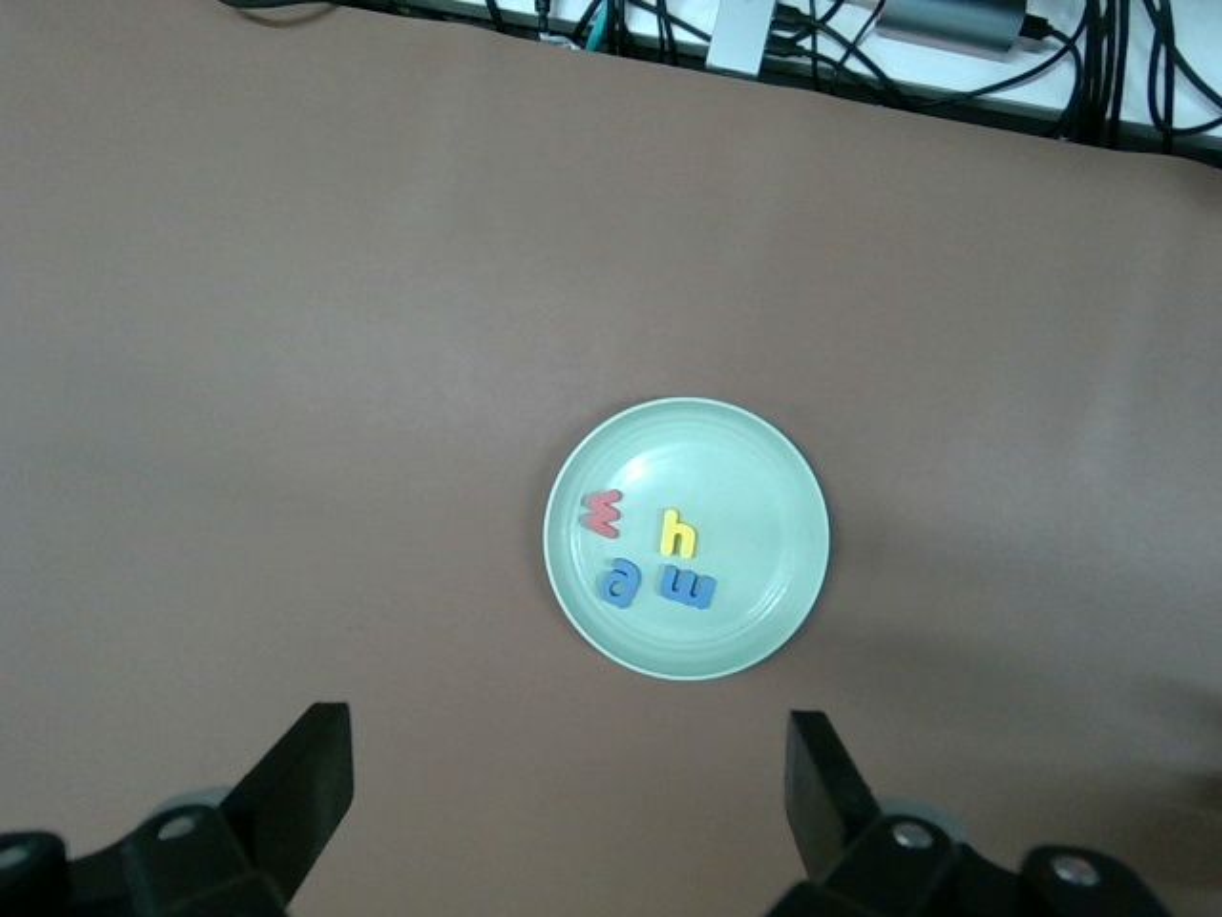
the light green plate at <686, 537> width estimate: 0.199 meters
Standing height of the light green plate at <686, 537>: 0.021 meters
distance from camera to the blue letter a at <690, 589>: 0.535 meters
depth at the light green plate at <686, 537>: 0.534 meters
